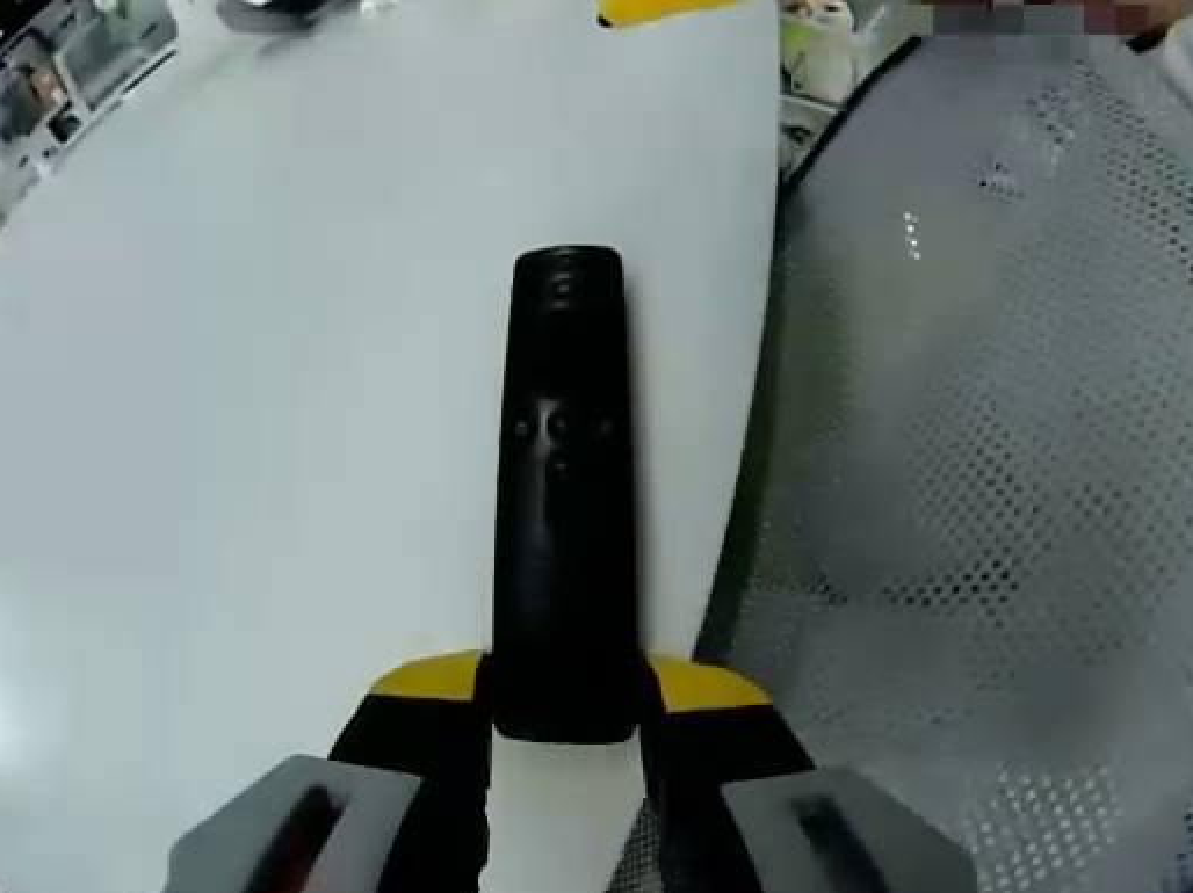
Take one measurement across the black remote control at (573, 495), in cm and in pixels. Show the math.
Physical size: about 3.4 cm
Endpoints: (497, 495), (632, 495)
Size in the image = 632 - 497 = 135 px
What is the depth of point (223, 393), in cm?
16.1
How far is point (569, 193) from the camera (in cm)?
19.1
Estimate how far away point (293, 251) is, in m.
0.188
